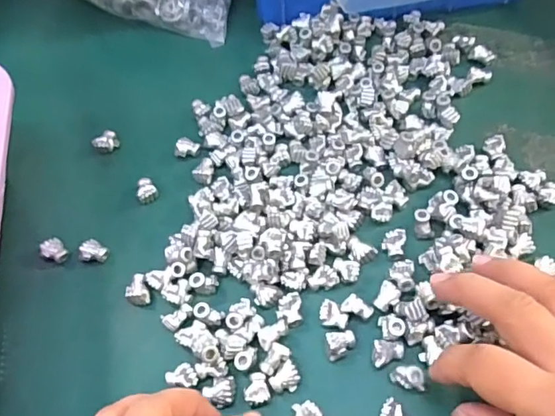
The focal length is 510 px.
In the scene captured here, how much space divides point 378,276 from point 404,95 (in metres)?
0.147

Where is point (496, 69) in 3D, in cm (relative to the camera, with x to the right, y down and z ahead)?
(16.9, -10.7, 39.3)

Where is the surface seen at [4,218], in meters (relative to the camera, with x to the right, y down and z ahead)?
(-0.188, 0.008, 0.351)

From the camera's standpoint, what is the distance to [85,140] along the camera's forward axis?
388 mm

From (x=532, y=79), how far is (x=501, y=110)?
0.042m

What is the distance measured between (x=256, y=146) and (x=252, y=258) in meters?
0.091

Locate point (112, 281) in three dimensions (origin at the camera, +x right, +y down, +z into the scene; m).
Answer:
(-0.106, 0.048, 0.328)

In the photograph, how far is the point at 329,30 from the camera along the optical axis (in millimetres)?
407

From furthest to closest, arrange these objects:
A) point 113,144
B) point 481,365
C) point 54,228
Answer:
1. point 113,144
2. point 54,228
3. point 481,365

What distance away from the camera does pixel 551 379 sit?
0.205 m

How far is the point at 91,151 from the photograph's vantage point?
380 mm

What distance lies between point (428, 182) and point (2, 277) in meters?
0.283

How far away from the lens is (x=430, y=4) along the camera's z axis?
429 mm

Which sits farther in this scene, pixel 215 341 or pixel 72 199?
pixel 72 199

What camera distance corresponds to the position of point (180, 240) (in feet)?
1.053

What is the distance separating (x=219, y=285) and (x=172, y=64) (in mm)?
216

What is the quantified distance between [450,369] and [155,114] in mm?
288

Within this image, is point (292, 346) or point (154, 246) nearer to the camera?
point (292, 346)

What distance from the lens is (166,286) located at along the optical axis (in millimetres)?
312

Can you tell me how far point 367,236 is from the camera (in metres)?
0.330

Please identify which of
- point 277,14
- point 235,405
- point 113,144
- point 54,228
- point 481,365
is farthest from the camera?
point 277,14

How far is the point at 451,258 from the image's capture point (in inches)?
11.53

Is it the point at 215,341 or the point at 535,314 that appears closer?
the point at 535,314
